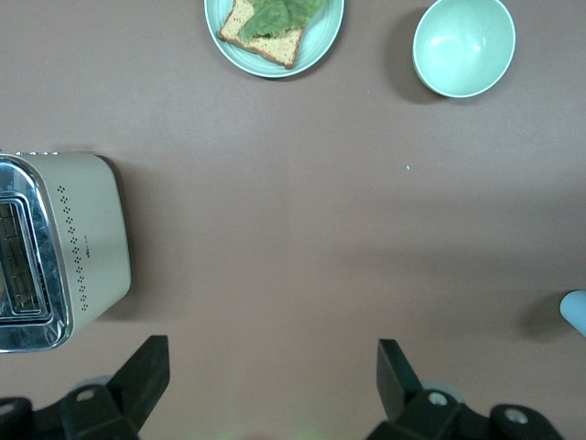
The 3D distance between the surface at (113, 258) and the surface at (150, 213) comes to 9.4 centimeters.
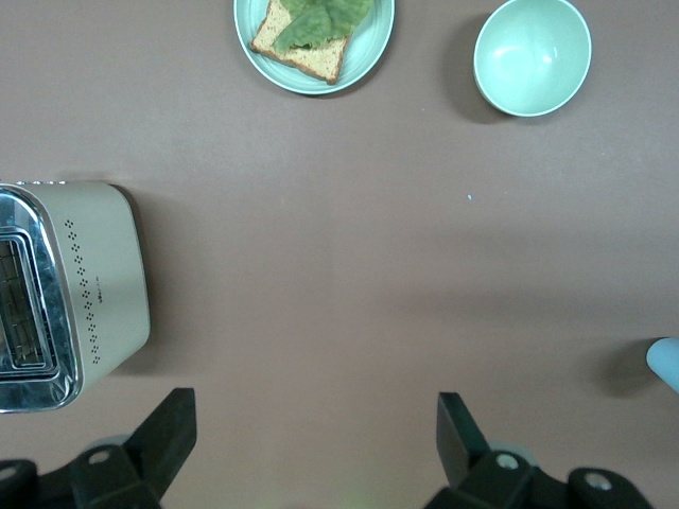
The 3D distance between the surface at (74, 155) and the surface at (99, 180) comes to 4.7 centimeters.
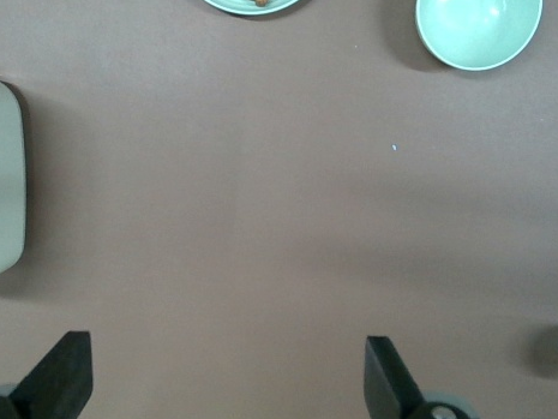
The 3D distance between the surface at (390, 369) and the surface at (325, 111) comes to 47.7 centimeters.
